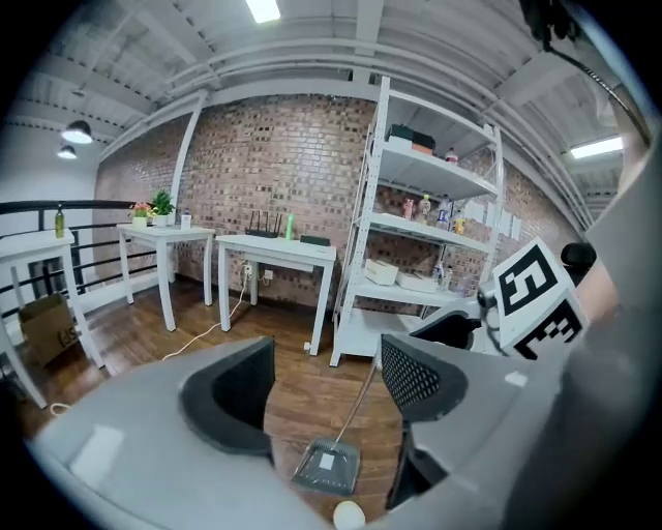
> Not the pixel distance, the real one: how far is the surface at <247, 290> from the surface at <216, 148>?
5.4 feet
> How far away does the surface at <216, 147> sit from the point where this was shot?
4.2 feet
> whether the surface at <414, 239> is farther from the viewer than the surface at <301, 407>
yes
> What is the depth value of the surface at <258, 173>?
4.4 feet
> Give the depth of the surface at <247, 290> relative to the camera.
5.2 feet
